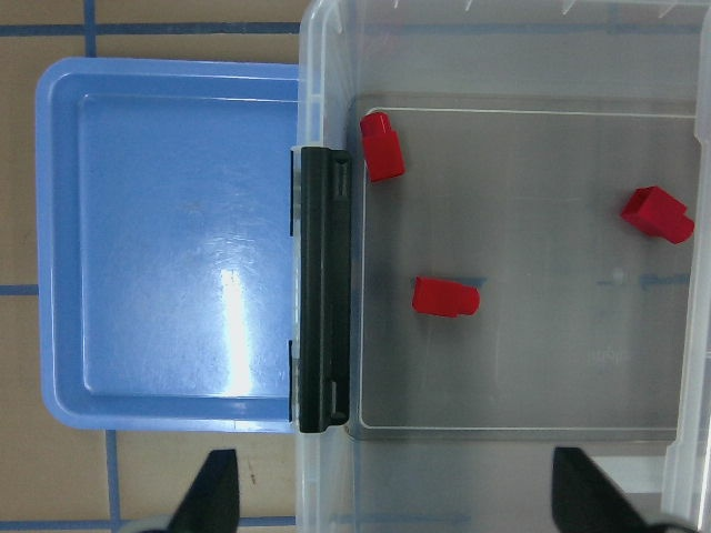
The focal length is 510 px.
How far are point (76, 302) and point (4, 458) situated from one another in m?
0.176

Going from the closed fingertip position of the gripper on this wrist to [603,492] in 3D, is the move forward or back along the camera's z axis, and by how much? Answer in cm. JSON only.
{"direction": "back", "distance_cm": 4.3}

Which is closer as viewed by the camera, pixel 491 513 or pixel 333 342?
pixel 333 342

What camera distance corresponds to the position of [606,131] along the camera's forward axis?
0.485 meters

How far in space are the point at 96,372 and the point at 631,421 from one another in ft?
1.725

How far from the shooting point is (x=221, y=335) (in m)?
0.494

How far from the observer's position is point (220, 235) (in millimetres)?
487

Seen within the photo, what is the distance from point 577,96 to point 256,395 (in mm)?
418

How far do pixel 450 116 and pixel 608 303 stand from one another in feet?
0.776

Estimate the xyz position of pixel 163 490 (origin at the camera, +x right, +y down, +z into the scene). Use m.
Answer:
(-0.194, 0.221, 0.506)

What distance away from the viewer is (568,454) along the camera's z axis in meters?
0.136

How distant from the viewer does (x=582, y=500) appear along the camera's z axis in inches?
4.94

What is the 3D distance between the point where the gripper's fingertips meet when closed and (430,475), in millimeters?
383

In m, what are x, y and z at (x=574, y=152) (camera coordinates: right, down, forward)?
(0.203, -0.107, 0.486)

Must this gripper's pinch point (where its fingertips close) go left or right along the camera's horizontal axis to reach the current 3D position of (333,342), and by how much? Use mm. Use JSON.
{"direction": "left", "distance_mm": 29}

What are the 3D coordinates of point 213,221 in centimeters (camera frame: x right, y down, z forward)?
(-13.8, -4.2, 48.6)

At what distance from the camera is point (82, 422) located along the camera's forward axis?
47.3 centimetres

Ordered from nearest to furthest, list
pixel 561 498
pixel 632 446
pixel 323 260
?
pixel 561 498 < pixel 323 260 < pixel 632 446

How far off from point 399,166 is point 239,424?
28.0 cm

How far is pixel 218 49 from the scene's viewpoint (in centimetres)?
47.5

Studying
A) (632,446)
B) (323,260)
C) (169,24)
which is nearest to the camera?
(323,260)

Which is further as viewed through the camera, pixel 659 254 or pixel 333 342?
pixel 659 254

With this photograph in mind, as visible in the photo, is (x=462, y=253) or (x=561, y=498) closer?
(x=561, y=498)

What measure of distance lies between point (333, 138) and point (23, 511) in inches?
19.14

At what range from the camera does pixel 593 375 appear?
50.3cm

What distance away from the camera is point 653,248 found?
494mm

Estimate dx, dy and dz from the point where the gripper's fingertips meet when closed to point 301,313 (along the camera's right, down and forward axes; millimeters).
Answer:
(-48, -29, 162)
